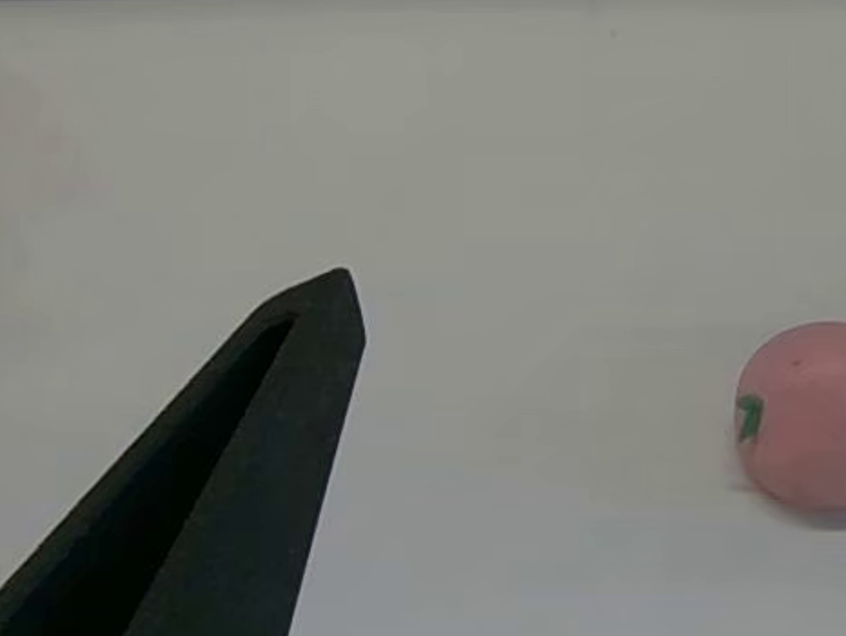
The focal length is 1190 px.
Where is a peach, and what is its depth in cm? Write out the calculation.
Position in the image: (834, 417)
Endpoints: (833, 322), (833, 522)
Size in pixels = 522 - 322 = 200 px
True size ≈ 6.9 cm
Distance from the camera = focal length * true size / size in pixels = 1190 * 6.9 / 200 = 41.1 cm
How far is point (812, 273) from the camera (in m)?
0.513
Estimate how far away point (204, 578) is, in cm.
8.7
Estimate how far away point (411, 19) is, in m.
0.711
